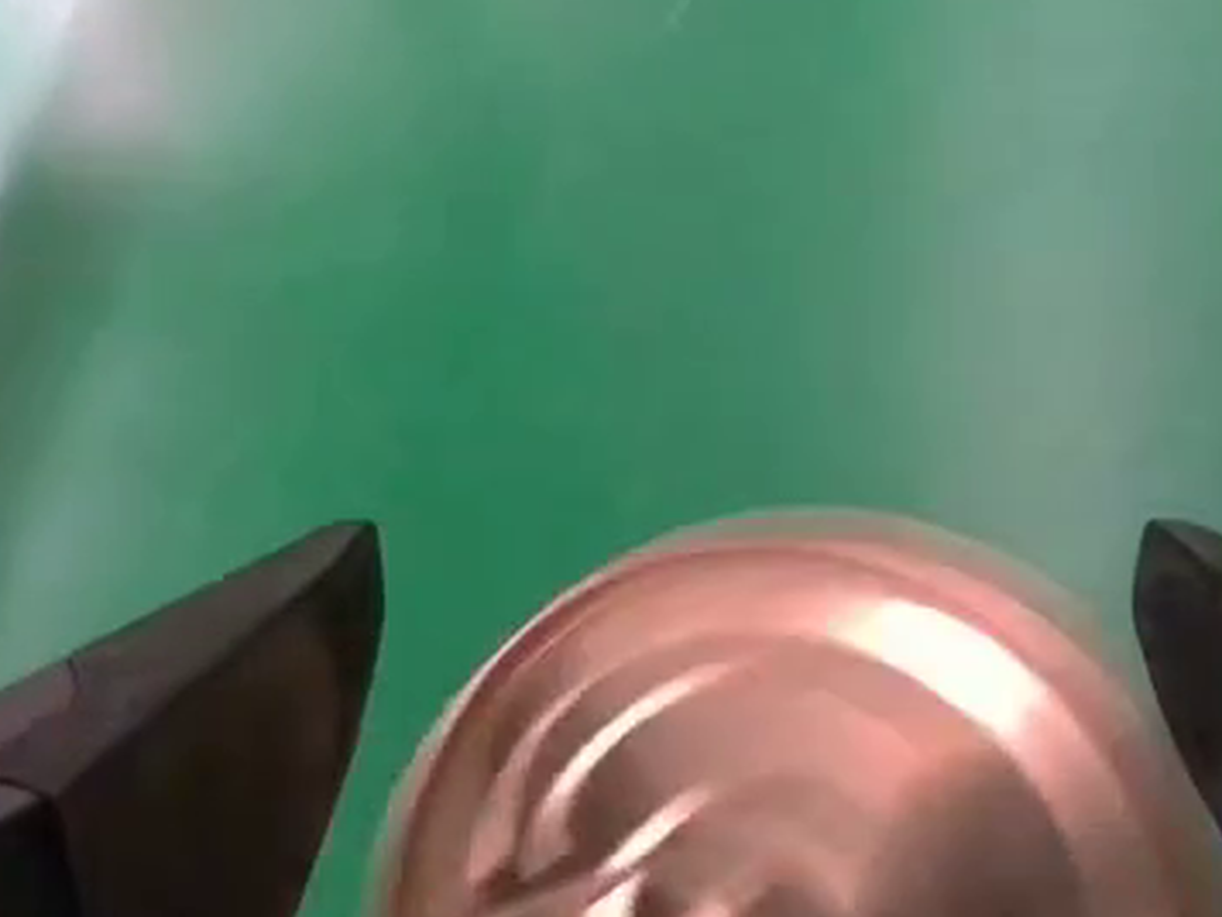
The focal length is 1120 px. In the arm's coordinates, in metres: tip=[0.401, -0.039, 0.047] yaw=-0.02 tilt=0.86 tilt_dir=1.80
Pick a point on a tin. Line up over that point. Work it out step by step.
Tin: pixel (650, 788)
Going straight down, the gripper lands at: (788, 602)
Gap right in the image ≈ -0.014 m
Gap up in the image ≈ -0.018 m
Image right, in the arm's axes = (cos(yaw), sin(yaw)) = (cos(-0.02), sin(-0.02)) = (1.000, -0.020)
Image up, in the arm's axes = (-sin(yaw), cos(yaw)) = (0.020, 1.000)
Move = gap right × image right + gap up × image up = -0.014 × (1.000, -0.020) + (-0.018) × (0.020, 1.000) = (-0.014, -0.018) m
New position = tip + move = (0.401, -0.039) + (-0.014, -0.018) = (0.387, -0.057) m
Distance to move = √((-0.014)² + (-0.018)²) = 0.023 m
Lined up before moving (within 0.02 m)? 0.023 ≥ 0.02, so no
